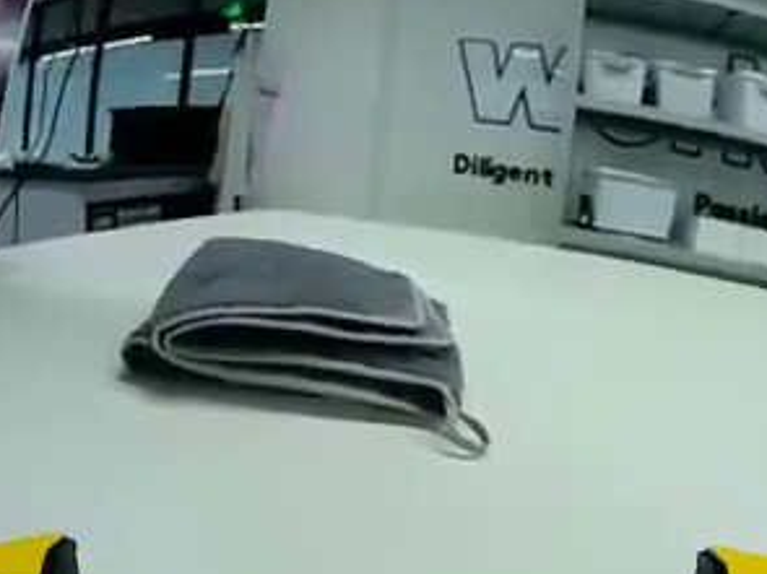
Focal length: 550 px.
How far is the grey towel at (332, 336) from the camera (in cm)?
32.2
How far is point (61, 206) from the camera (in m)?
2.089
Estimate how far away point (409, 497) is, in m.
0.233
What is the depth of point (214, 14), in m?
3.553
